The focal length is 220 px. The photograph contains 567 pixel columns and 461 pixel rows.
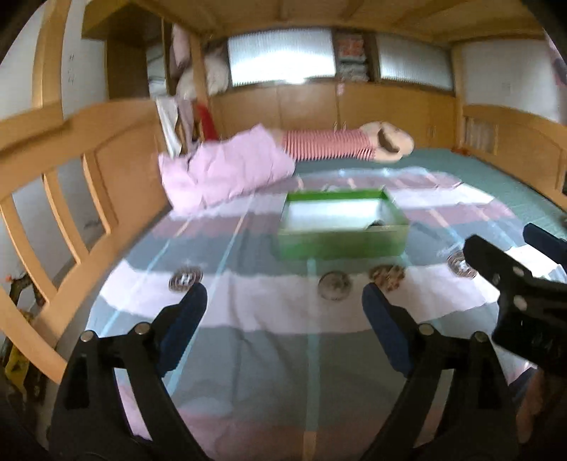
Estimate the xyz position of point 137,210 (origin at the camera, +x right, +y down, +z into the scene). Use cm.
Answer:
(-48.2, -4.8, 60.3)

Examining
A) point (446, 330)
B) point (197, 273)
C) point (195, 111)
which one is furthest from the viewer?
point (195, 111)

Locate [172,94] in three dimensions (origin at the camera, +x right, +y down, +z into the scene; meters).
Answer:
(-0.785, -0.928, 1.197)

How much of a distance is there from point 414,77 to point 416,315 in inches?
66.79

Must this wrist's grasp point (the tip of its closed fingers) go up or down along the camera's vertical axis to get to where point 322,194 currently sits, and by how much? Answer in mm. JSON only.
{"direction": "up", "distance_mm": 120}

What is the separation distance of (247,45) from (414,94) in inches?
48.18

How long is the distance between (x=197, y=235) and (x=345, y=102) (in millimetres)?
1248

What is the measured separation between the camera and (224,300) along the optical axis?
37.5cm

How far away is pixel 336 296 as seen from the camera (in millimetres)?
362

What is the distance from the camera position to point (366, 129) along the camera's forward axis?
1.16m

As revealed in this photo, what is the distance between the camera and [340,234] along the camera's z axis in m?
0.42

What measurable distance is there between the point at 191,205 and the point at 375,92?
4.437ft

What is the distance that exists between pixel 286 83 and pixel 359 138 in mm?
604

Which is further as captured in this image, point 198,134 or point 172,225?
point 198,134

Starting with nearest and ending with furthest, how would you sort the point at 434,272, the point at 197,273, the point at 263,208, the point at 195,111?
the point at 434,272
the point at 197,273
the point at 263,208
the point at 195,111

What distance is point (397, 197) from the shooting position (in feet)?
2.21

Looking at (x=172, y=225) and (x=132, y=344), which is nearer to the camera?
(x=132, y=344)

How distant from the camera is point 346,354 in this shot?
26.1 cm

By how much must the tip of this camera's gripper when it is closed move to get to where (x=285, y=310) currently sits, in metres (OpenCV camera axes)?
(0.004, 0.109, 0.217)

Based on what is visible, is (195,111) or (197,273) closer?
(197,273)

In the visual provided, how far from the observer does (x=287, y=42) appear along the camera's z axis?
1086mm

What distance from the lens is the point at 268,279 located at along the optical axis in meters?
0.42

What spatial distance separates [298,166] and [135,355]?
110.7cm

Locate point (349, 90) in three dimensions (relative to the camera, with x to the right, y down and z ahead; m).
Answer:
(0.436, -0.887, 1.201)

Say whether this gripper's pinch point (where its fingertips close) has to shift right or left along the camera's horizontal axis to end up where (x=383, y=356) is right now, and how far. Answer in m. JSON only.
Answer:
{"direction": "right", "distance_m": 0.143}

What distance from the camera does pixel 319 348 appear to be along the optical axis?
0.913 ft

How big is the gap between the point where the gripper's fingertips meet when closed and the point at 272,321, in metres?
0.23
